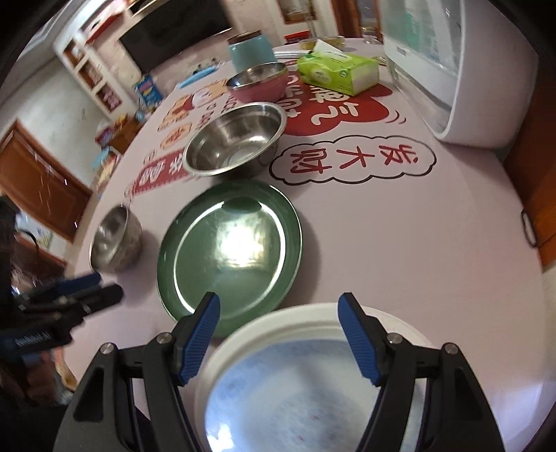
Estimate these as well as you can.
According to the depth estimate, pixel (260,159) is 0.237 m from the camera.
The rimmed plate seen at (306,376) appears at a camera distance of 0.149 m.
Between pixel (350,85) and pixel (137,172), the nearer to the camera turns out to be pixel (350,85).
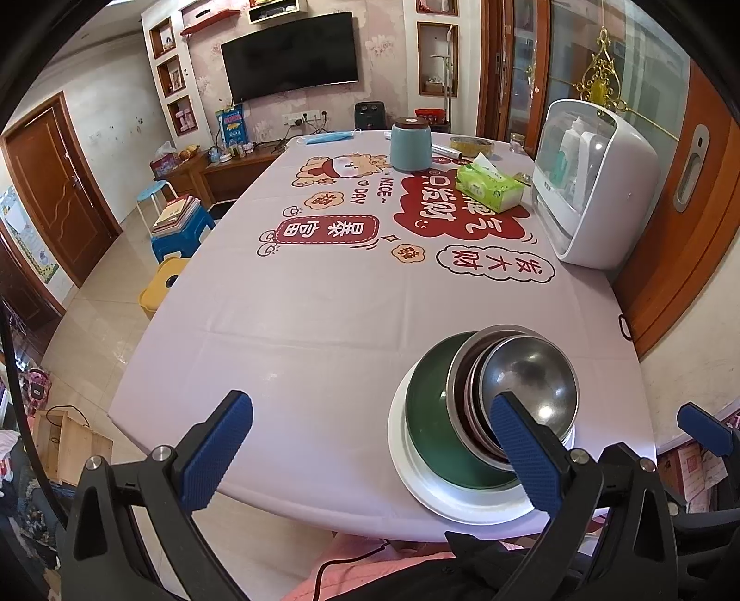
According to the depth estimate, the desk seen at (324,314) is 0.406 m from the camera.
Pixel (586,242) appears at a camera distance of 0.370 m.
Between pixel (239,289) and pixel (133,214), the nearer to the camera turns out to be pixel (239,289).
